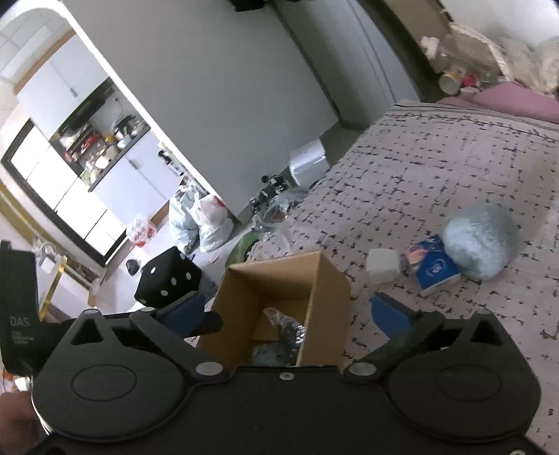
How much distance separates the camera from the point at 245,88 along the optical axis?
1.217 meters

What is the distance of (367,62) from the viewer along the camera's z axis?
1046 mm

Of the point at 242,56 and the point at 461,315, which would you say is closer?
the point at 461,315

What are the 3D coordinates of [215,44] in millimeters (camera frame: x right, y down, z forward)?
(-359, -935, 1035)

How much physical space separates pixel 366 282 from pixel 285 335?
0.419 ft

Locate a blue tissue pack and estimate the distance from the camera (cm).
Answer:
[433,268], 26.7 cm

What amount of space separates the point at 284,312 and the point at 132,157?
2277 millimetres

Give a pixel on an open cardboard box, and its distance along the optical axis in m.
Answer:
(328,280), 0.281 m

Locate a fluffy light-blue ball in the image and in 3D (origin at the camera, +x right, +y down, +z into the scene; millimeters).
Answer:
(480, 242), at (192, 11, 206)

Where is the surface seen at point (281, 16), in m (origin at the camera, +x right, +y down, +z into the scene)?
(-0.032, -1.216, 1.119)

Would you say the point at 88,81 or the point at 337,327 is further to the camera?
the point at 88,81

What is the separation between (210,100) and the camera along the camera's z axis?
1.151 meters

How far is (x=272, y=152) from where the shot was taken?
1434 millimetres

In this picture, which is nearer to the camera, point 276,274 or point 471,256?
point 471,256

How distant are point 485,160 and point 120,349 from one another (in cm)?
47.5

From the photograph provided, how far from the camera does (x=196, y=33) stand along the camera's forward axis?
3.142 feet

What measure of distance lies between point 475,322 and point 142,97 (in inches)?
52.77

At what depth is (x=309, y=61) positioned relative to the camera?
131.6 centimetres

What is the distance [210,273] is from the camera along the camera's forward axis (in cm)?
135.1

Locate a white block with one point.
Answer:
(383, 264)

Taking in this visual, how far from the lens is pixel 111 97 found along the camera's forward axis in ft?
6.516
